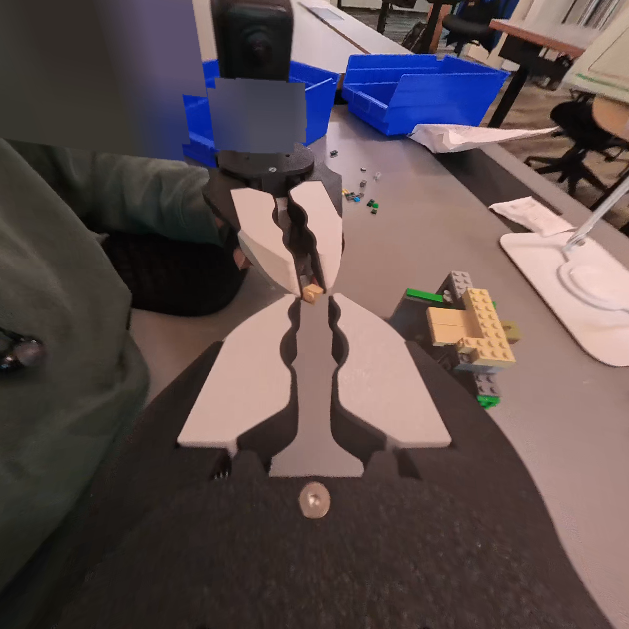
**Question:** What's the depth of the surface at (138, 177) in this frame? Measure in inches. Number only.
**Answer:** 10.9

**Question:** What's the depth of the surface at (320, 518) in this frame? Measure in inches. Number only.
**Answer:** 1.9

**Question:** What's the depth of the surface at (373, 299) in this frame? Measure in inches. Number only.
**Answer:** 12.8

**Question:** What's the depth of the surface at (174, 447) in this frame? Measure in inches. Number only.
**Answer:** 2.4

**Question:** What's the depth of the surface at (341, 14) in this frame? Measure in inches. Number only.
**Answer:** 45.0

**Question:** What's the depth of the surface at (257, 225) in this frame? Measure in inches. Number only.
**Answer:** 6.4

